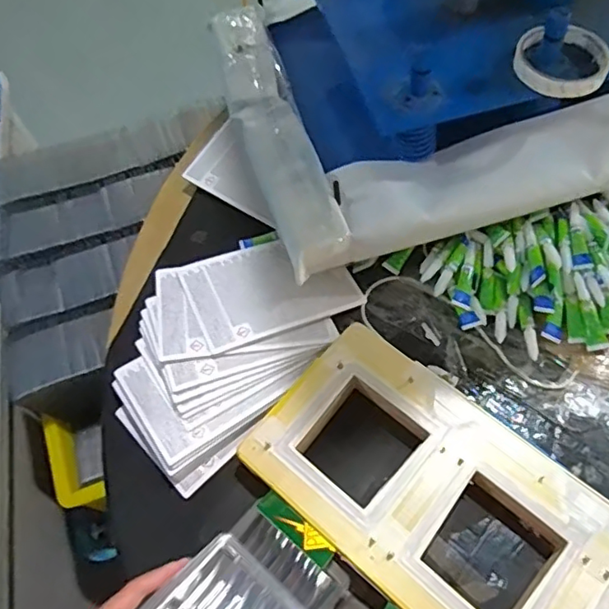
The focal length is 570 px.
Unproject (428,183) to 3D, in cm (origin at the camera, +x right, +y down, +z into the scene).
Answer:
(12.4, -12.1, 55.6)

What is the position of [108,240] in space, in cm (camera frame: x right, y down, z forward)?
(-27.5, -9.1, 82.5)

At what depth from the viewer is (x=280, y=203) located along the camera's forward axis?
59.8 cm

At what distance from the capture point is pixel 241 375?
547mm

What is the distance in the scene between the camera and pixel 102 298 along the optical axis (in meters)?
0.780

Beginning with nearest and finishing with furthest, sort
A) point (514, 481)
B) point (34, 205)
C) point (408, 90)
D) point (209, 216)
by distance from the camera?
1. point (514, 481)
2. point (408, 90)
3. point (209, 216)
4. point (34, 205)

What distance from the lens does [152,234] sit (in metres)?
0.678

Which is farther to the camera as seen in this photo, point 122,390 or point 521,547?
point 122,390

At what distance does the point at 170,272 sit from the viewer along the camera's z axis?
0.606 m

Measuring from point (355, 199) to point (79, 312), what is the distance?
0.423 meters

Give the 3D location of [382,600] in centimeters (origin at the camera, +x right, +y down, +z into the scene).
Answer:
(6.1, 23.0, 44.4)

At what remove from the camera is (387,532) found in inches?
17.94

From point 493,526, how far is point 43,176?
787 mm

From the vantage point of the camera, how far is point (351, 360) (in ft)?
1.738

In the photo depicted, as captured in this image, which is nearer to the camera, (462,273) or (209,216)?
(462,273)

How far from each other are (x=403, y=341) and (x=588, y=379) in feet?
0.598

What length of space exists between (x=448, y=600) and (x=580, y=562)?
0.356ft

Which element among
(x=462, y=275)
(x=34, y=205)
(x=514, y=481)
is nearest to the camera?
(x=514, y=481)

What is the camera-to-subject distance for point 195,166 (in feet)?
2.292

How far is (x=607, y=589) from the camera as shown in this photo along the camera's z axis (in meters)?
0.421

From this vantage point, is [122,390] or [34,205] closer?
[122,390]

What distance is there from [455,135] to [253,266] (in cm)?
25.1

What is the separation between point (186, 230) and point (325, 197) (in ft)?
0.646
